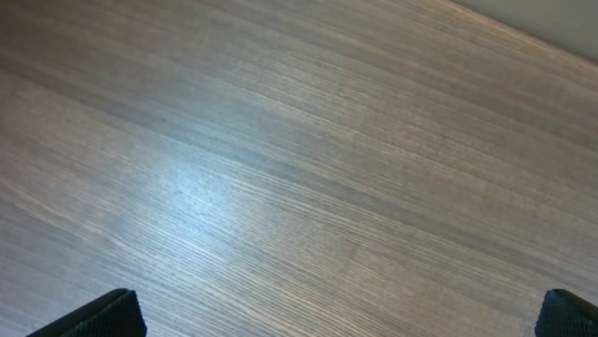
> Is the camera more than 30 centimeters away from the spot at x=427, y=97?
Yes
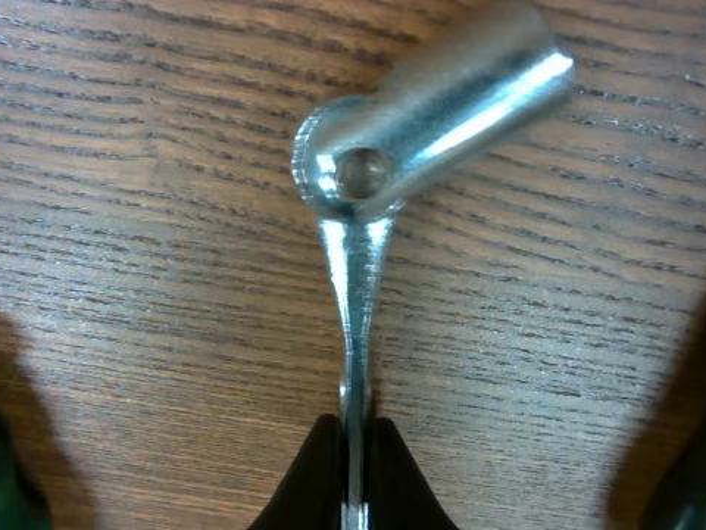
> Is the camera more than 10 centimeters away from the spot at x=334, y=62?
No
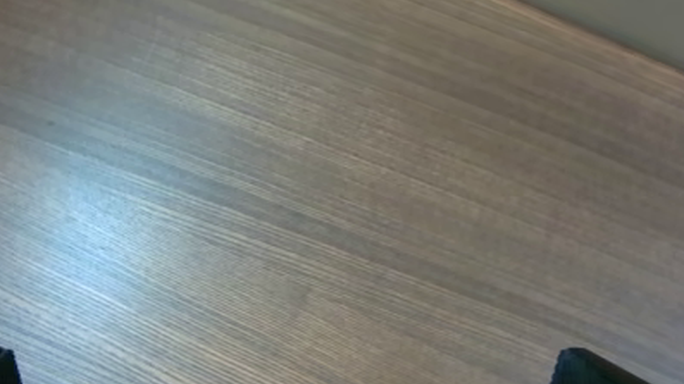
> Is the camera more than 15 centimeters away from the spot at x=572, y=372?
No
